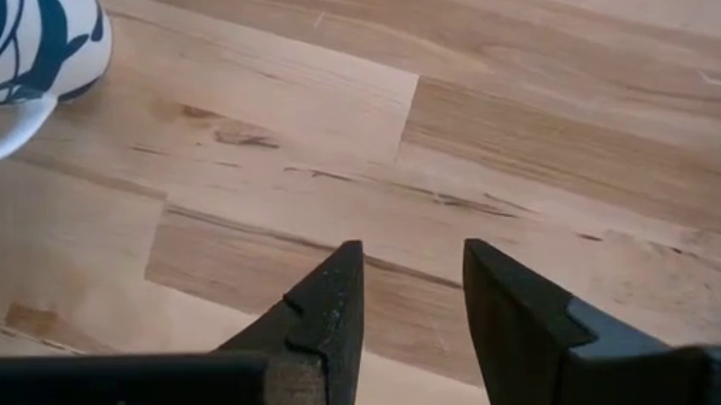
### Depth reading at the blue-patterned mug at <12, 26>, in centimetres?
15.8 cm from the camera.

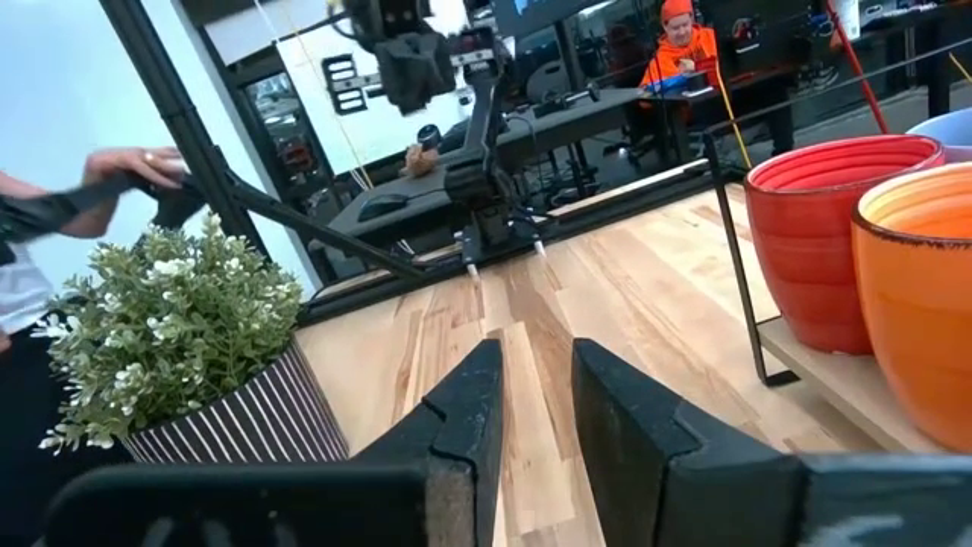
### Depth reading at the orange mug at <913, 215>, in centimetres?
21.0 cm from the camera.

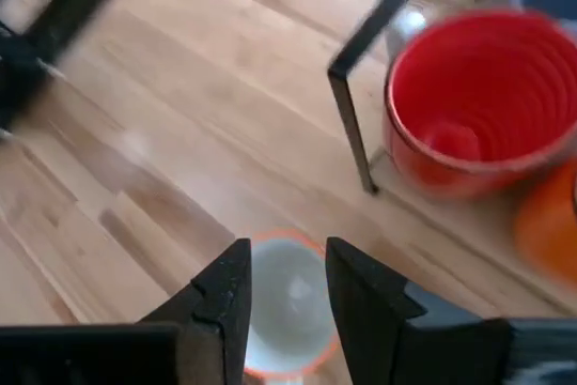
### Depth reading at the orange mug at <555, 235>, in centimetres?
16.4 cm from the camera.

